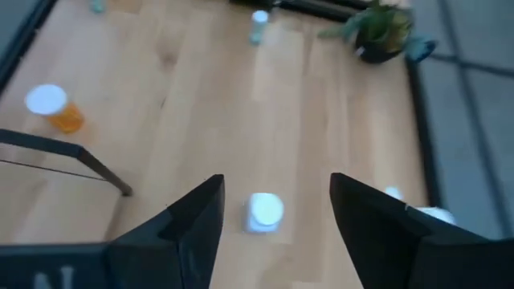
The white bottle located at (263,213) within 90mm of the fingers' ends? no
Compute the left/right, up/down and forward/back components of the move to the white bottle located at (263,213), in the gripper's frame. left: 4mm, down: 135mm, forward: 172mm
